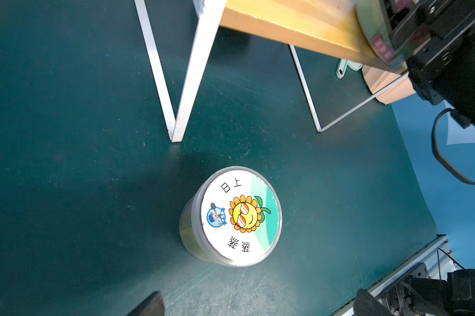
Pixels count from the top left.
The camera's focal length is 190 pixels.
How wide do my fingers need to spread to hold the sunflower lid (centimeters)? Digits only.
7.2
How far back from the lens is the sunflower lid (centimeters)? Digits only.
16.1
